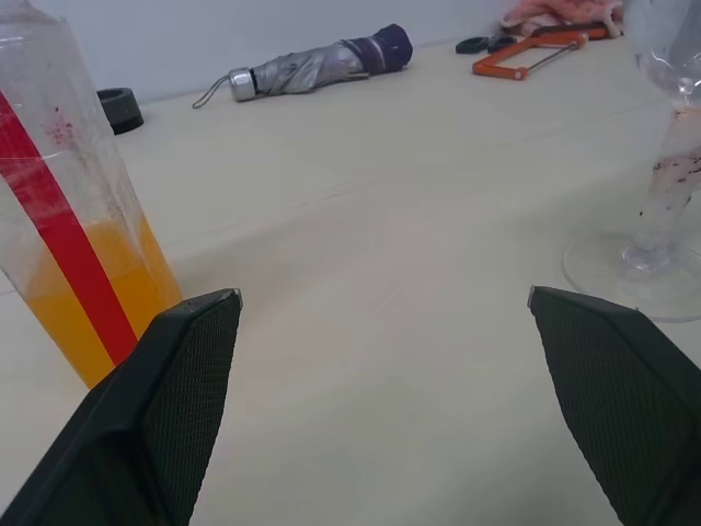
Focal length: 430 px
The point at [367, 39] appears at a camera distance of 55.1 centimeters.
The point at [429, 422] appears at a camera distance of 15.8 centimeters.
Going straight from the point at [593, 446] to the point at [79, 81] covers 16.4 centimeters.
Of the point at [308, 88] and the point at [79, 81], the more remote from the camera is the point at [308, 88].
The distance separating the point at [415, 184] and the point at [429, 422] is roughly 19.1 centimeters.
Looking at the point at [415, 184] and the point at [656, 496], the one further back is the point at [415, 184].
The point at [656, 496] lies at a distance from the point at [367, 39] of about 58.5 centimeters.
